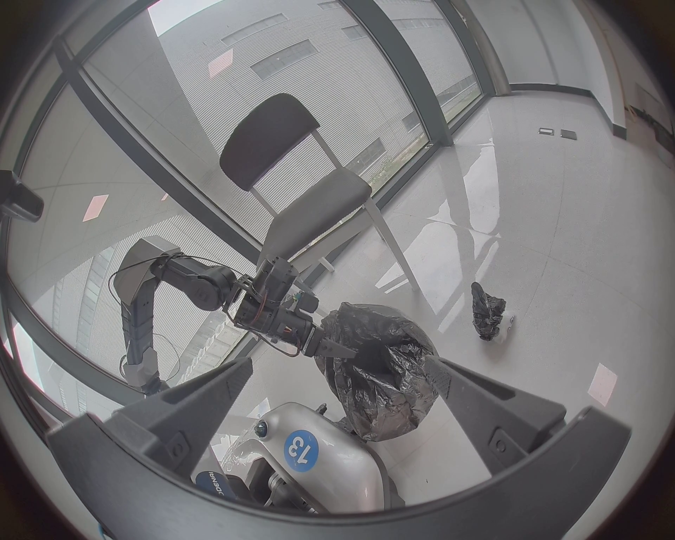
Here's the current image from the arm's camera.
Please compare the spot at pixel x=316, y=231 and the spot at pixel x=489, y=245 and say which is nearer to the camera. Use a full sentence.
In this photo, of the spot at pixel x=316, y=231 and the spot at pixel x=489, y=245, the one closer to the camera is the spot at pixel x=316, y=231.
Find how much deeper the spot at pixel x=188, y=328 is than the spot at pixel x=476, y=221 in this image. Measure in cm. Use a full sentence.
Taking the spot at pixel x=476, y=221 as the reference, the spot at pixel x=188, y=328 is farther away by 22.5 centimetres.
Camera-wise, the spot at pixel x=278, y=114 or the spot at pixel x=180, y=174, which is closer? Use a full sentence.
Of the spot at pixel x=278, y=114 and the spot at pixel x=180, y=174, the shallower in depth is the spot at pixel x=278, y=114.
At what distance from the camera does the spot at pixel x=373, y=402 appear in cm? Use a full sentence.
The camera sees the spot at pixel x=373, y=402 at a depth of 29.5 centimetres.
